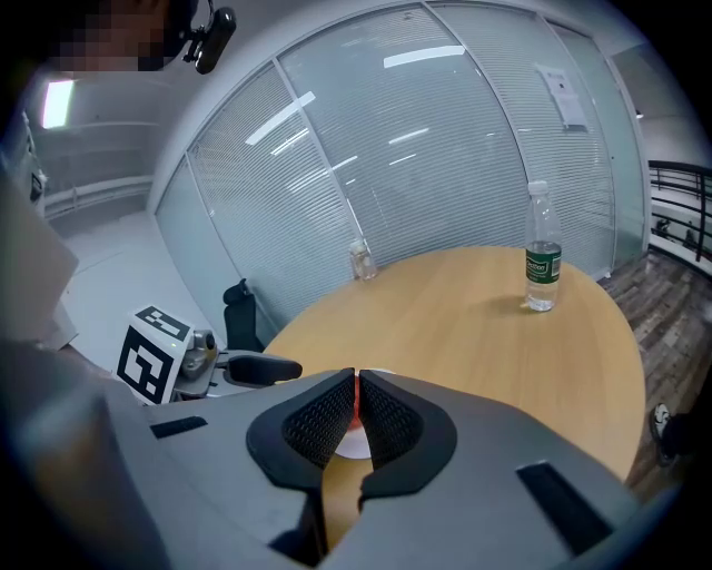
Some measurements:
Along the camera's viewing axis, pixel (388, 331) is 38.2 centimetres out.
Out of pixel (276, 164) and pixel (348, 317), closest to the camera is pixel (348, 317).
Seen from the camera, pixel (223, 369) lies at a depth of 14.1 centimetres.
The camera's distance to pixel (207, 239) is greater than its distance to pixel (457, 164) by 46.6 centimetres.
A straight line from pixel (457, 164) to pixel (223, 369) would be 110.5 centimetres long.
